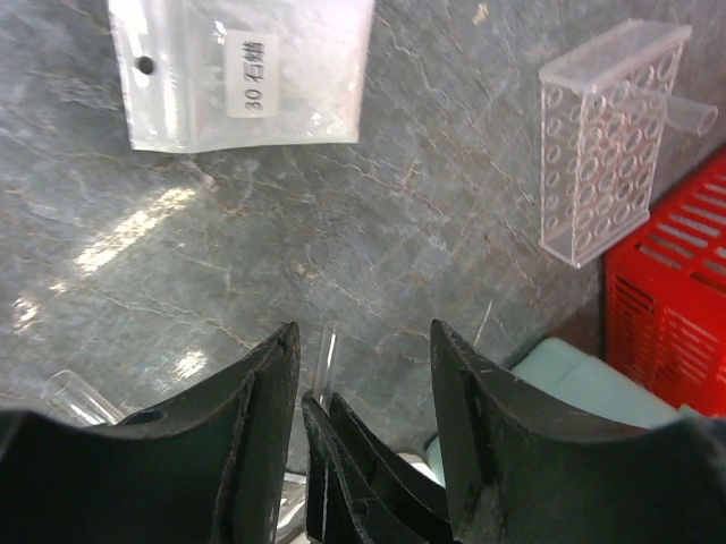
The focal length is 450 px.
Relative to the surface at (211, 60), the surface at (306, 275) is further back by 3 inches.
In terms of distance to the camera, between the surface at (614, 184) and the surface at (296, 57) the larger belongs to the surface at (614, 184).
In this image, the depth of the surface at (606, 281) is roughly 16 inches.
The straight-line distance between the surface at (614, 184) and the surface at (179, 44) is 10 inches.
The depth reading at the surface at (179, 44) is 6 inches.
